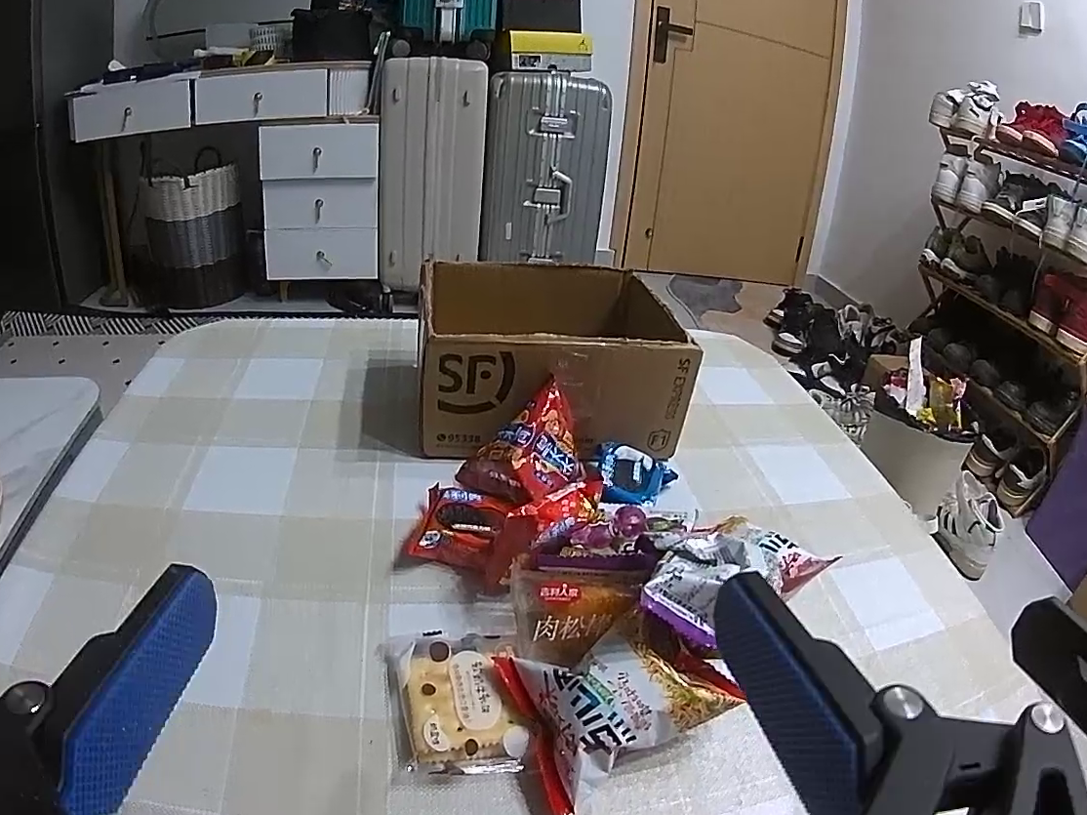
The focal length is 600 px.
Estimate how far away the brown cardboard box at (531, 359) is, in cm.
49.1
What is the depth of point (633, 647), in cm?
29.5
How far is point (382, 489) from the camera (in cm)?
47.4
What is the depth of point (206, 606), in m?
0.099
